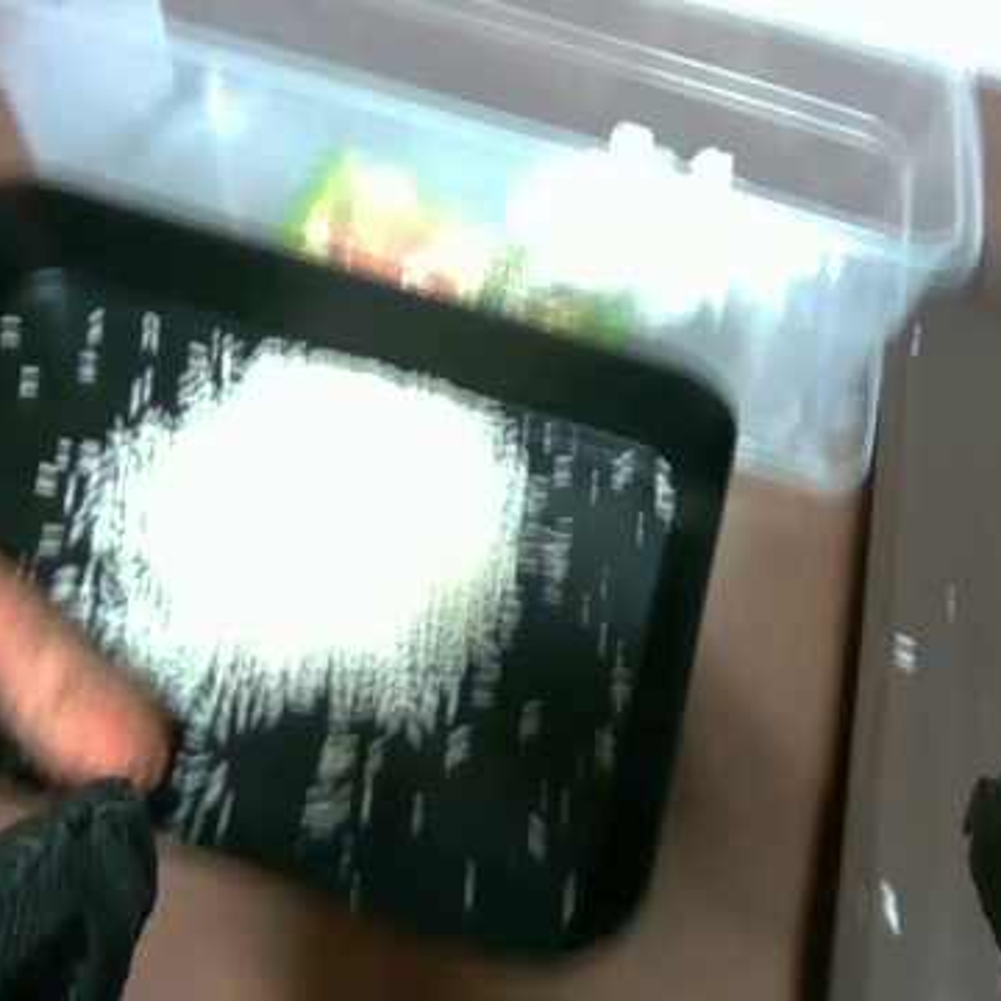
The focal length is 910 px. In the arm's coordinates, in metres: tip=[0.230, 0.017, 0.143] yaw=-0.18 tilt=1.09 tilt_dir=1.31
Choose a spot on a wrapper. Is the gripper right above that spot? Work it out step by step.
Wrapper: pixel (390, 223)
Going straight down, the gripper lands: below the image
Error right in the image ≈ -0.041 m
Error up in the image ≈ 0.220 m
Image right, in the arm's axes = (cos(yaw), sin(yaw)) = (cos(-0.18), sin(-0.18)) = (0.984, -0.179)
Image up, in the arm's axes = (-sin(yaw), cos(yaw)) = (0.179, 0.984)
Move = error right · image right + error up · image up = -0.041 · (0.984, -0.179) + 0.220 · (0.179, 0.984) = (-0.001, 0.224) m
Target = tip + move = (0.230, 0.017) + (-0.001, 0.224) = (0.229, 0.241) m
Length of the move = √((-0.001)² + 0.224²) = 0.224 m
Lined up (within 0.02 m)? 0.224 ≥ 0.02, so no
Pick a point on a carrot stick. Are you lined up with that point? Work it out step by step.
Carrot stick: pixel (9, 654)
Going straight down, the gripper lands: below the image
Error right in the image ≈ -0.118 m
Error up in the image ≈ 0.071 m
Image right, in the arm's axes = (cos(yaw), sin(yaw)) = (cos(-0.18), sin(-0.18)) = (0.984, -0.179)
Image up, in the arm's axes = (-sin(yaw), cos(yaw)) = (0.179, 0.984)
Move = error right · image right + error up · image up = -0.118 · (0.984, -0.179) + 0.071 · (0.179, 0.984) = (-0.103, 0.091) m
Target = tip + move = (0.230, 0.017) + (-0.103, 0.091) = (0.127, 0.108) m
Length of the move = √((-0.103)² + 0.091²) = 0.137 m
Lined up (within 0.02 m)? 0.137 ≥ 0.02, so no
